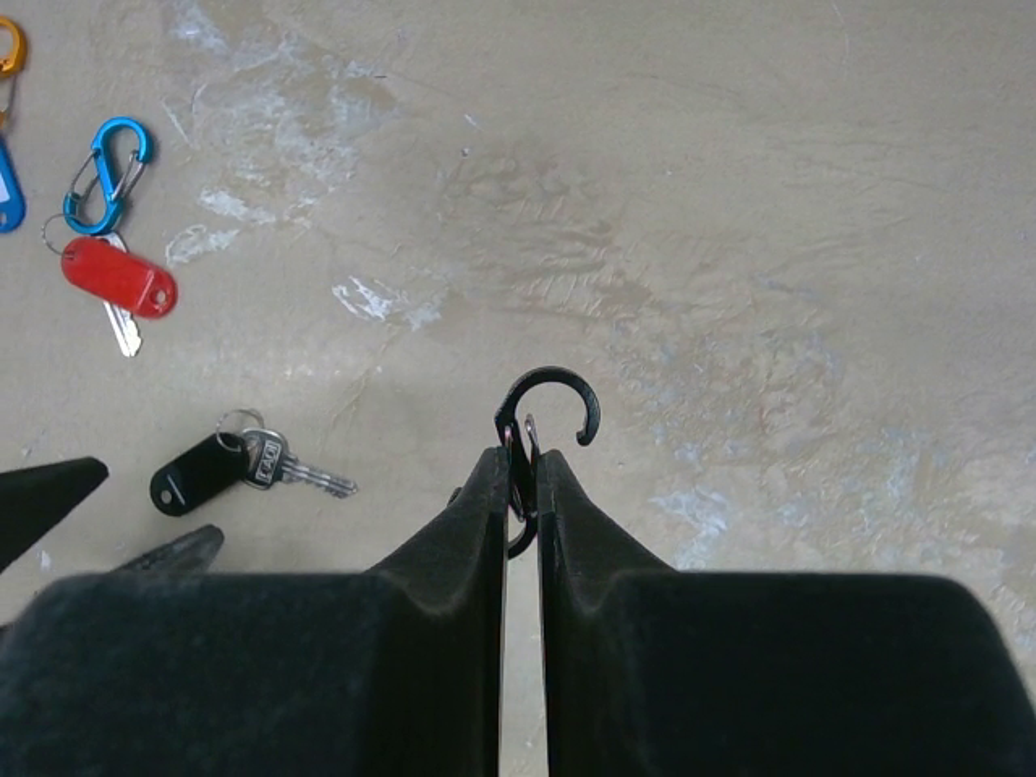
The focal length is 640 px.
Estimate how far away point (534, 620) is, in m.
0.262
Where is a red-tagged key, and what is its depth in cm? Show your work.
Location: (117, 275)
Opposite edges: (65, 251), (175, 304)
Size in the image = sqrt((175 - 65)^2 + (304 - 251)^2) = 122 px
Actual size: about 5.0 cm
Depth = focal length * actual size / size in the image = 640 * 5.0 / 122 = 26.2 cm
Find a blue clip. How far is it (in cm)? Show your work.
Location: (117, 186)
Opposite edges: (79, 232), (136, 122)
Size in the image = sqrt((136 - 79)^2 + (232 - 122)^2) = 124 px
Actual size: about 5.2 cm
Depth = focal length * actual size / size in the image = 640 * 5.2 / 124 = 26.8 cm
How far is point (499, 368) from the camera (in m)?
0.258
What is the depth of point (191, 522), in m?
0.269
